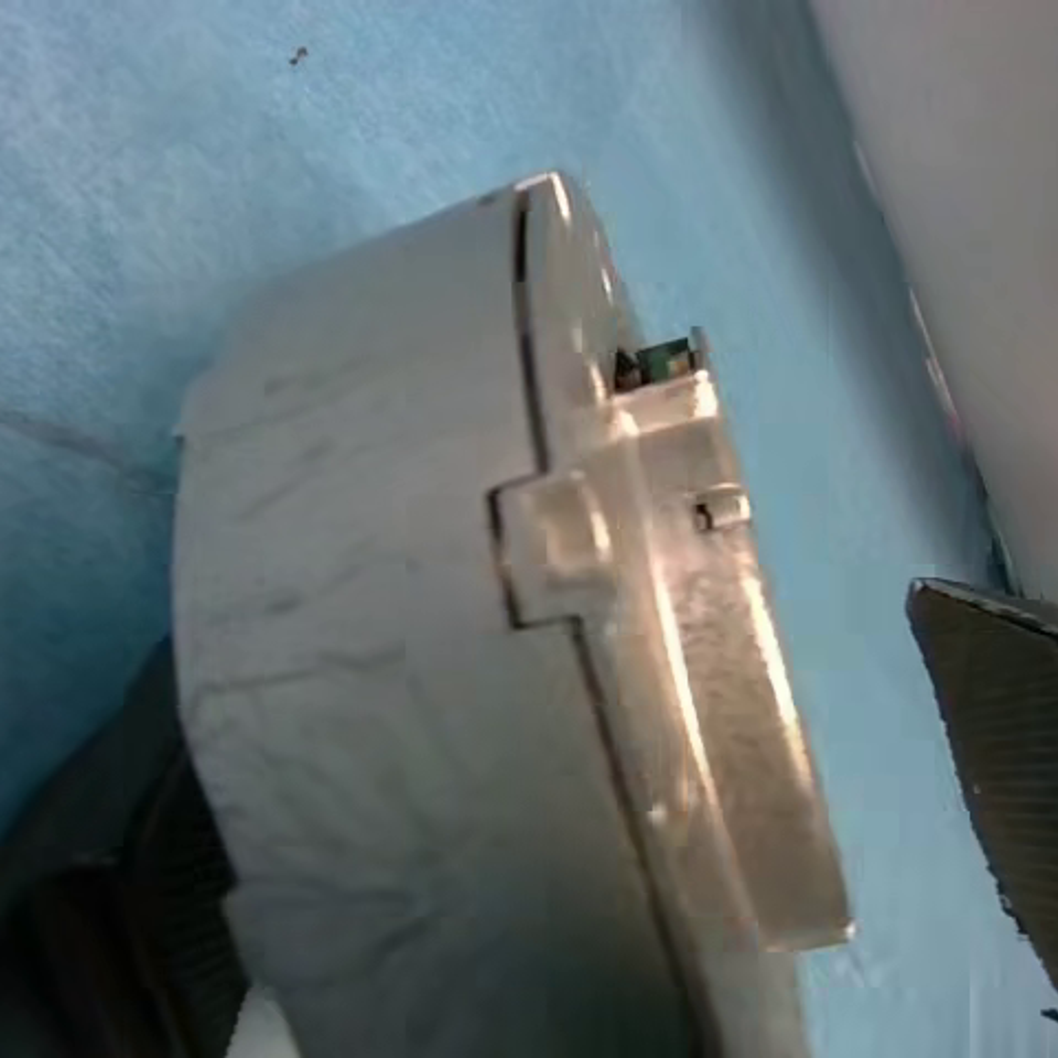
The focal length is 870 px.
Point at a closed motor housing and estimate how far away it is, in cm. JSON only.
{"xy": [479, 642], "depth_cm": 5.7}
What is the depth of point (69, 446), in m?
0.08
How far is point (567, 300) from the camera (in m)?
0.07
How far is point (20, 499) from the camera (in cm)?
8.0
